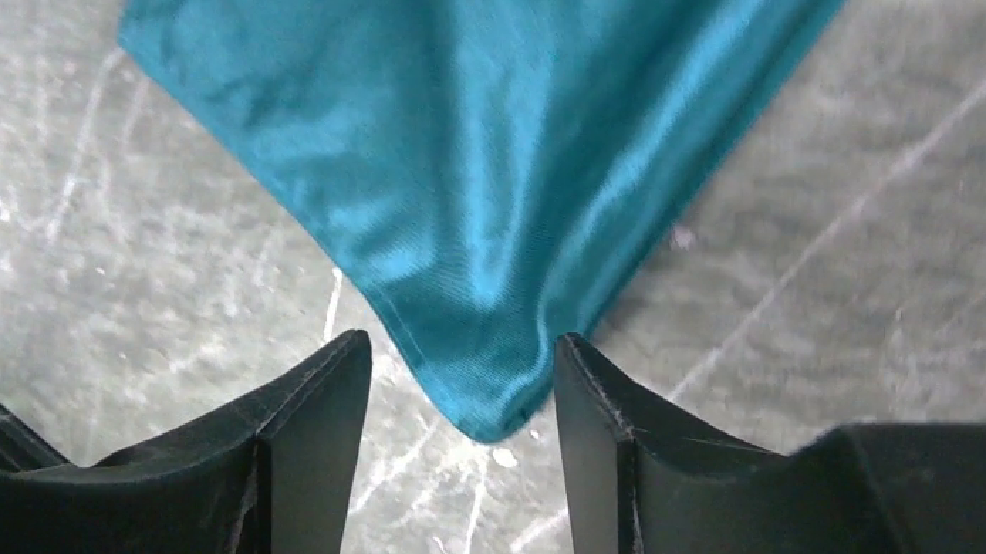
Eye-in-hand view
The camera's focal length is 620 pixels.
Prompt: fingertips to the cloth at pixel (485,91), forward component along the gripper's pointing direction only (m)? Answer in a sentence.
Response: To be level with the cloth at pixel (485,91), the gripper must still advance 0.087 meters.

